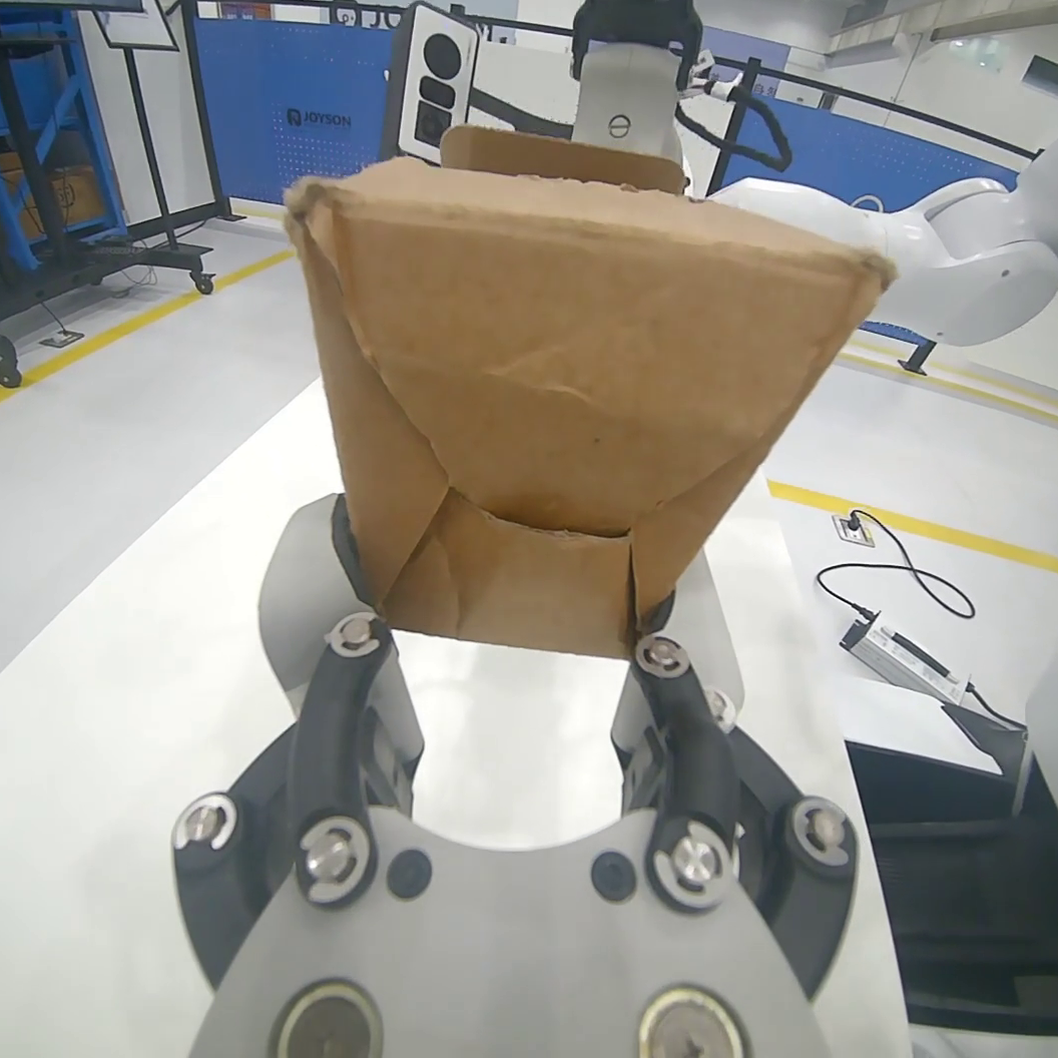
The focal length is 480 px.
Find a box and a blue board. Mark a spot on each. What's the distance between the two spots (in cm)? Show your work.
Box: pixel (564, 358), depth ~ 6.5 cm
Blue board: pixel (292, 93), depth ~ 245.8 cm
Offset in the image plane ~ 270.0 cm
Depth offset = 245.8 - 6.5 = 239.3 cm
Total distance = sqrt(offset in the image plane**2 + depth offset**2) = sqrt(270.0**2 + 239.3**2) = 360.8 cm
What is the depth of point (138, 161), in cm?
230.4
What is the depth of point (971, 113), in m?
3.074
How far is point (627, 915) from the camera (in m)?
0.053
